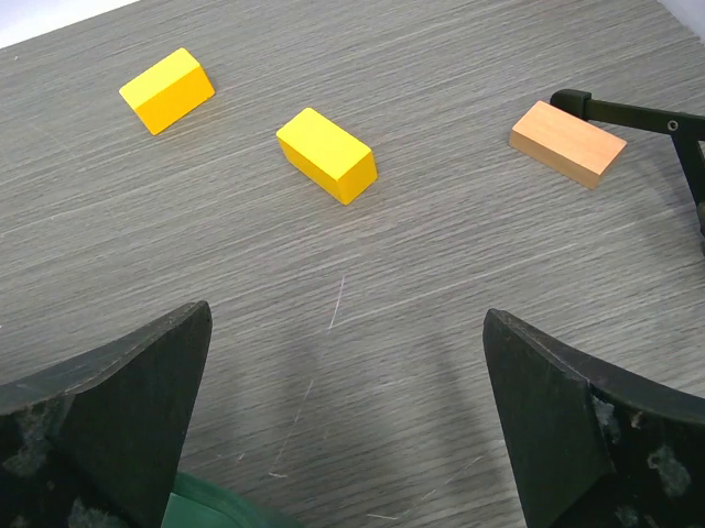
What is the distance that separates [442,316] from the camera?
8.76 inches

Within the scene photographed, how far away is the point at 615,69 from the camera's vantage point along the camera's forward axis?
0.895 feet

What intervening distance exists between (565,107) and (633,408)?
22.0 centimetres

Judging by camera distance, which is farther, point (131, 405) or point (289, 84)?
point (289, 84)

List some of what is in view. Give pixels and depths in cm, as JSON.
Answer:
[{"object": "orange brick", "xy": [566, 144], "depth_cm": 24.0}]

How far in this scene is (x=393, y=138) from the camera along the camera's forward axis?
0.910 feet

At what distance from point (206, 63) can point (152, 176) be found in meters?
0.102

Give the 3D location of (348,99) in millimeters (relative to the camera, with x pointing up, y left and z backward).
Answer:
(103, 2, -298)

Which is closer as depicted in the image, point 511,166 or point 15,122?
point 511,166

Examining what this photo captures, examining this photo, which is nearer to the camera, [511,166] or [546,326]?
[546,326]

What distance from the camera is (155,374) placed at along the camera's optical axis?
11.1 cm

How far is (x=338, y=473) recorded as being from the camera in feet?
0.651

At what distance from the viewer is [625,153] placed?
0.244 metres

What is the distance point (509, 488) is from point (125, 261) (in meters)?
0.227

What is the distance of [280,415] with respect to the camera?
0.214m

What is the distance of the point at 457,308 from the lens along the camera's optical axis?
0.731 ft

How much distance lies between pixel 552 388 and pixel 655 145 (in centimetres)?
20.4

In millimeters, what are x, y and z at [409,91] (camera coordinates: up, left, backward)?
(106, -35, -293)
